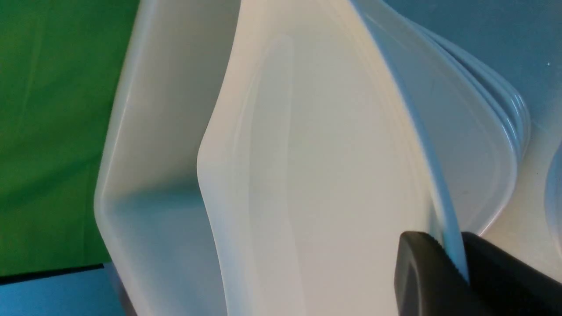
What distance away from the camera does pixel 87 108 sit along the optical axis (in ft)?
1.138

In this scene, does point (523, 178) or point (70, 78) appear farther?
point (70, 78)

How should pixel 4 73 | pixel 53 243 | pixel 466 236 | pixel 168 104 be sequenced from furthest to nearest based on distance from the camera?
pixel 53 243, pixel 168 104, pixel 4 73, pixel 466 236

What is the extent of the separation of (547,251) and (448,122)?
0.098 m

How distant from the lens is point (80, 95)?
1.105 feet

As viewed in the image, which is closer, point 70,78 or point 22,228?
point 70,78

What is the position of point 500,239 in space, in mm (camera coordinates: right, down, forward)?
(142, 50, 260)

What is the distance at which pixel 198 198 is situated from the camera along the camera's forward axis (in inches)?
16.44

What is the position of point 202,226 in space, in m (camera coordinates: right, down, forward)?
(-0.079, 0.063, 0.393)

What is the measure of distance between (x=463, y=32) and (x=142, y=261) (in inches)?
12.17

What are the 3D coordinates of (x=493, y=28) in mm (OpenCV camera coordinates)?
(138, -88, 261)

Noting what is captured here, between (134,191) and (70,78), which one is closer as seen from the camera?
(70,78)

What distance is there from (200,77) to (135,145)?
83 millimetres

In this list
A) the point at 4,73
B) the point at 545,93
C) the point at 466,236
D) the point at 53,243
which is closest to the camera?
the point at 466,236

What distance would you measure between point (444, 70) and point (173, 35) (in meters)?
0.204

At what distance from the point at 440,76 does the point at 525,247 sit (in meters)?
0.121

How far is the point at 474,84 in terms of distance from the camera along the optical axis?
25.9 centimetres

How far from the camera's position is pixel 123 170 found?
0.362 metres

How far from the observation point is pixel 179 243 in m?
0.368

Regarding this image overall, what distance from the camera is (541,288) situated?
3.24 inches

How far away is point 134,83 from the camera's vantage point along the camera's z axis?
32.2 cm

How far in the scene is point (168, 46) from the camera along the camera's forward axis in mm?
318
